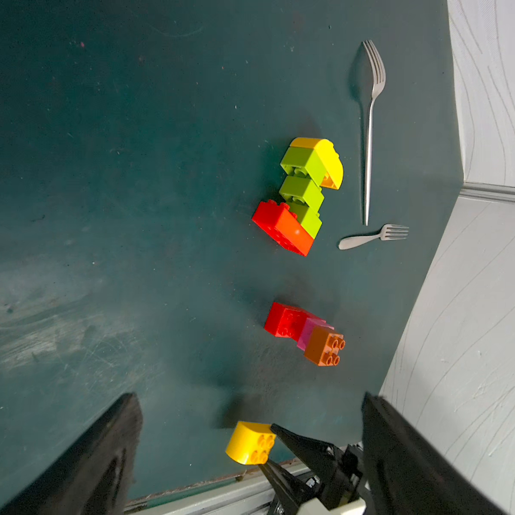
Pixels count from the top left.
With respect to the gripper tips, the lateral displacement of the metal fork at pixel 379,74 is 14.7 centimetres right.
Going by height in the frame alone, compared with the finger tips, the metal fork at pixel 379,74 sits higher.
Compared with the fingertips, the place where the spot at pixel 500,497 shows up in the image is lower.
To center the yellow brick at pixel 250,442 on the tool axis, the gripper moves 0.3 centimetres left and 22.7 centimetres down.
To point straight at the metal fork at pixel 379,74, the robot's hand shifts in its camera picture up.
